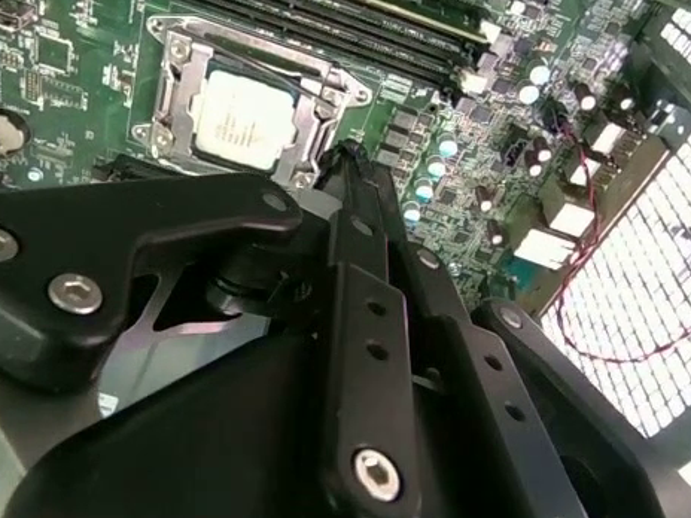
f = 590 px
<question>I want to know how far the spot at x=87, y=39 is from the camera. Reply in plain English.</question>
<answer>The spot at x=87, y=39 is at a depth of 0.252 m.</answer>
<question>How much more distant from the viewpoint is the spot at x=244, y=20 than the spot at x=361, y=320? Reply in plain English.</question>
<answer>Subtracting the depth of the spot at x=361, y=320 from that of the spot at x=244, y=20 gives 0.152 m.</answer>
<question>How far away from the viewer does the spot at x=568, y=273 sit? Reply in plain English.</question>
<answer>As far as I can tell, the spot at x=568, y=273 is 0.278 m from the camera.</answer>
